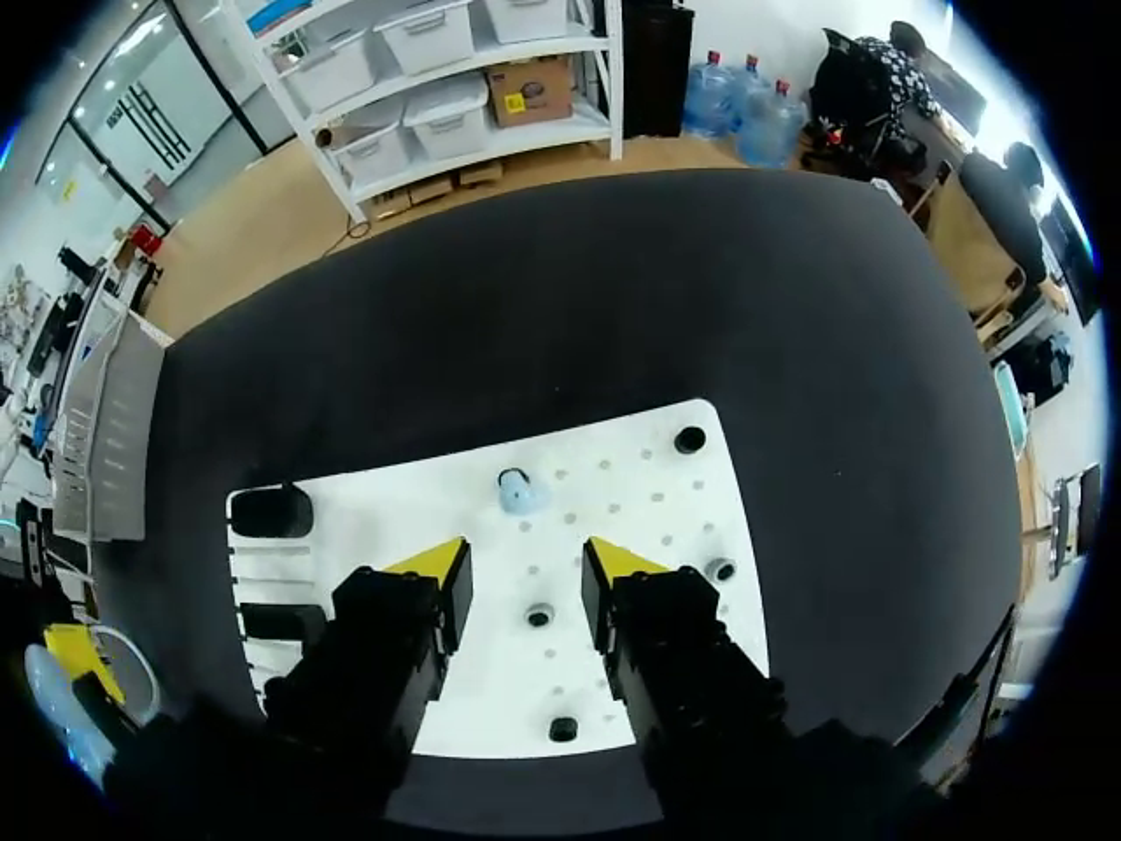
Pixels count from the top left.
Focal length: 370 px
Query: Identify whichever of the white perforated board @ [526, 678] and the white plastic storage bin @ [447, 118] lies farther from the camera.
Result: the white plastic storage bin
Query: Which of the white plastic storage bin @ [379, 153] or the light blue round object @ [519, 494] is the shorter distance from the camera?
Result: the light blue round object
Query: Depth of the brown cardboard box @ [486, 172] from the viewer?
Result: roughly 1284 mm
